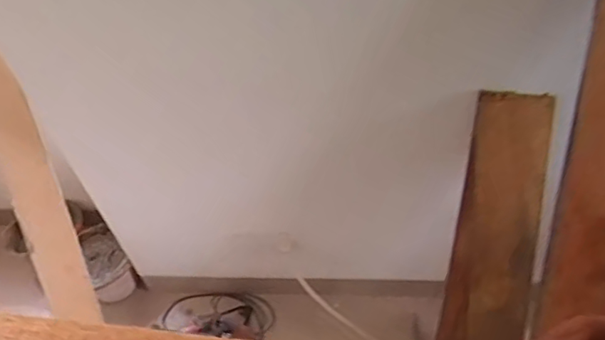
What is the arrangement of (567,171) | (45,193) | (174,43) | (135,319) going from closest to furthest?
(567,171), (174,43), (45,193), (135,319)

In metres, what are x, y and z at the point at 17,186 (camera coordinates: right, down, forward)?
(-0.767, 0.045, 1.456)

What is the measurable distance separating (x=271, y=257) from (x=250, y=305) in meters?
0.23

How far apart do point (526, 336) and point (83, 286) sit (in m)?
1.27

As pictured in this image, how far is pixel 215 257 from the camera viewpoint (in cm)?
160.5

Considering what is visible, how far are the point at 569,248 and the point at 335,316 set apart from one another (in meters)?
0.69

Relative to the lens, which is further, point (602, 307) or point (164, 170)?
point (164, 170)

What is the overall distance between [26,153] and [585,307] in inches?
55.84

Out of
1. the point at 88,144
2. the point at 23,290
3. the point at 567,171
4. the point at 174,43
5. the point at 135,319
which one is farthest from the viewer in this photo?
the point at 23,290

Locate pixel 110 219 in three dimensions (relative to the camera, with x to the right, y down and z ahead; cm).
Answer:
(-54.7, 14.2, 153.3)

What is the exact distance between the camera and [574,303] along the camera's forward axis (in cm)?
111.3

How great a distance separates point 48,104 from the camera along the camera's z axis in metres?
1.25

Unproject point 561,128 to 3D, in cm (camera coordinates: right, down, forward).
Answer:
(53.0, -8.5, 105.2)

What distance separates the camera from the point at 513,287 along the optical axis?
1.27 metres

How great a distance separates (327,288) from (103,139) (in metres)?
0.77

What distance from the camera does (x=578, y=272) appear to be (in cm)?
109.3

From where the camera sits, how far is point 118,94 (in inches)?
48.95

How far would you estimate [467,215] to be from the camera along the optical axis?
120.5 centimetres

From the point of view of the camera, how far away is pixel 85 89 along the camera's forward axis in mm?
1228

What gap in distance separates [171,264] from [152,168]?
0.38m

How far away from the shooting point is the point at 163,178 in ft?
4.69

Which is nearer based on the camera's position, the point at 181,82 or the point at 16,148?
the point at 181,82

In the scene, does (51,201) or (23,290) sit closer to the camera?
(51,201)
